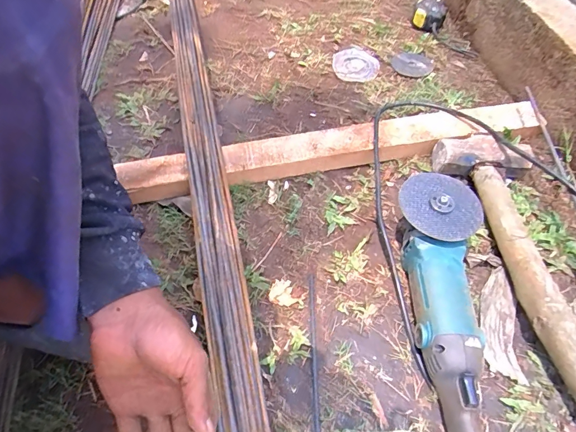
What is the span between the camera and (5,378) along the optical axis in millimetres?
423

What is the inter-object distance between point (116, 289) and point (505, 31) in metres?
0.743

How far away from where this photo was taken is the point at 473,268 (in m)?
0.494

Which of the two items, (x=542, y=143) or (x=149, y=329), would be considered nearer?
(x=149, y=329)

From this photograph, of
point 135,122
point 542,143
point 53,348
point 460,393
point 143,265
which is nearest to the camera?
point 143,265

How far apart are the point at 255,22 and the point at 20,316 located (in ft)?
2.314

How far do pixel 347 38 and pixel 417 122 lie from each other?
294mm

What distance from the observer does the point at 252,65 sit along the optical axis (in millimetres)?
743

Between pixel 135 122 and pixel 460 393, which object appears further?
pixel 135 122

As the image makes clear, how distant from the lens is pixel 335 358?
435 millimetres

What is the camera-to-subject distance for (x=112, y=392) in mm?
315

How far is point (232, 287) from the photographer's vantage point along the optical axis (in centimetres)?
42.6

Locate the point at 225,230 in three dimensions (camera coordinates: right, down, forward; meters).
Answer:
(-0.077, 0.018, 0.469)

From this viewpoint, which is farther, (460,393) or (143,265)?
(460,393)

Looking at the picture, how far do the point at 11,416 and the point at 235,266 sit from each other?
0.288 metres

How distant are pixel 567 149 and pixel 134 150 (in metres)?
0.674

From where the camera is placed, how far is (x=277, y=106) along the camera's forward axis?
2.184 feet

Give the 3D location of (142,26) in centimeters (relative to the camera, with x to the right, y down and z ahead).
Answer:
(-31.2, -40.8, 81.6)

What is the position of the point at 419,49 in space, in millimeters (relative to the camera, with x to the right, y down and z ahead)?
(259, -329, 749)

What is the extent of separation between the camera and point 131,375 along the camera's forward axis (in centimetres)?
31.1

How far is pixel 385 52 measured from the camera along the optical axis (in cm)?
74.8

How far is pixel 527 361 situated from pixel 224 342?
34.3 centimetres

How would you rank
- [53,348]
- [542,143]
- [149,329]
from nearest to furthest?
[149,329]
[53,348]
[542,143]
